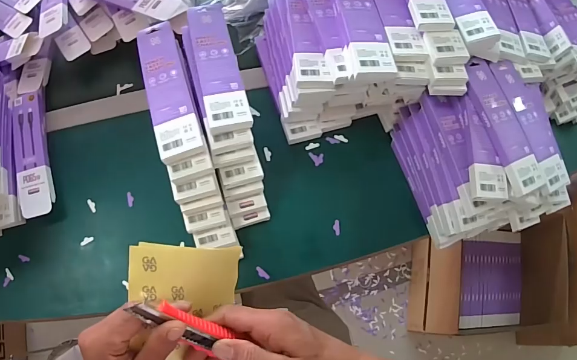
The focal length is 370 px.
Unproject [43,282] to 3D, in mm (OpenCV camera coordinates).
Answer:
(-351, 158, 439)

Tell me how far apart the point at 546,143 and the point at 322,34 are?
35.5cm

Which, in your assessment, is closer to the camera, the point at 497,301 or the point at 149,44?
the point at 149,44

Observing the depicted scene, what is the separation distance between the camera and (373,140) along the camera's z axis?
574mm

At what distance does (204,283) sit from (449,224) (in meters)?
0.327

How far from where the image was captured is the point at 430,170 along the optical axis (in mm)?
497

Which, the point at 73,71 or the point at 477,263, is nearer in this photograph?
the point at 73,71

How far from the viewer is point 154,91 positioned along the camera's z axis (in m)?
0.420

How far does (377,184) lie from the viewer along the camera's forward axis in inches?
21.78

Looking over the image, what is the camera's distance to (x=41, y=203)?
1.452ft

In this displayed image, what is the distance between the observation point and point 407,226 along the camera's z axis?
1.749ft

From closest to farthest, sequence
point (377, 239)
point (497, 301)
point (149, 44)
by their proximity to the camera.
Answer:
point (149, 44), point (377, 239), point (497, 301)

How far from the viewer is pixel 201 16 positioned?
0.465 m

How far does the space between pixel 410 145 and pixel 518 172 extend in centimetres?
17.1

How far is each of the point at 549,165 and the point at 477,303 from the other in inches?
36.39

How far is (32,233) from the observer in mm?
460

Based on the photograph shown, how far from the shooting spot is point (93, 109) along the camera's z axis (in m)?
0.528

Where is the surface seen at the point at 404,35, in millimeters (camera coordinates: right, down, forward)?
(150, -182, 429)

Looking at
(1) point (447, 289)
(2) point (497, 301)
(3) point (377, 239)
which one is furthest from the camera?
(2) point (497, 301)

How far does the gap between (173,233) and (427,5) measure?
0.455 m

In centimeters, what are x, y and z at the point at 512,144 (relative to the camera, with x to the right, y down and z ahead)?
(28.8, -3.9, 41.3)

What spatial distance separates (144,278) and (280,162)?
0.954ft
